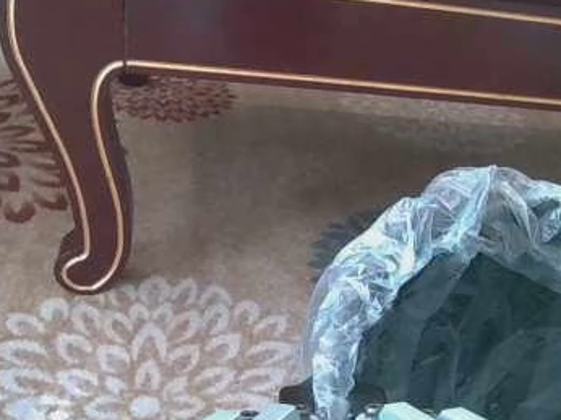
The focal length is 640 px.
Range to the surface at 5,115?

Its depth is about 121.8 centimetres.

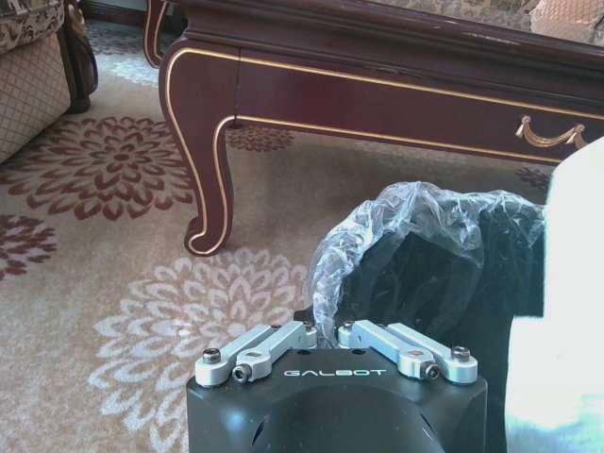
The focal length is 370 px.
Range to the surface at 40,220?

Its depth is about 80.1 centimetres.

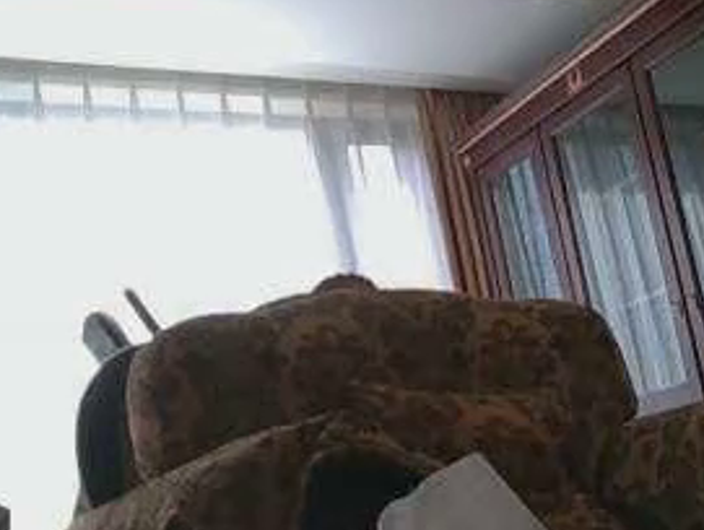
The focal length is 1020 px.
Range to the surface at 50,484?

Its depth is about 337.4 centimetres.

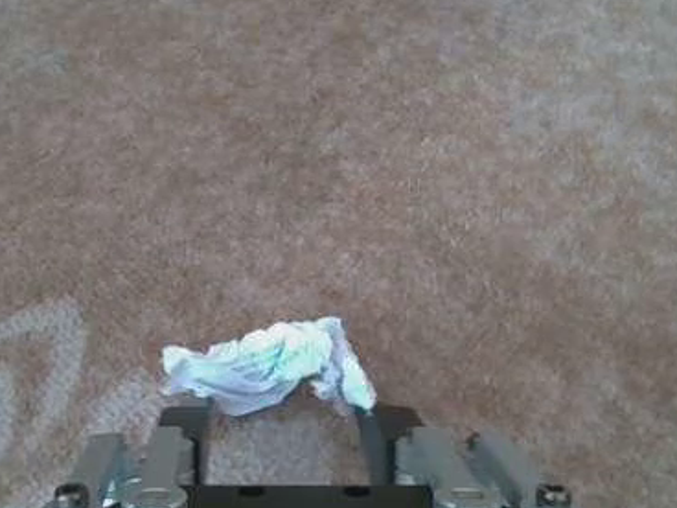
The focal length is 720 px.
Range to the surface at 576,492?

Its depth is about 22.0 centimetres.

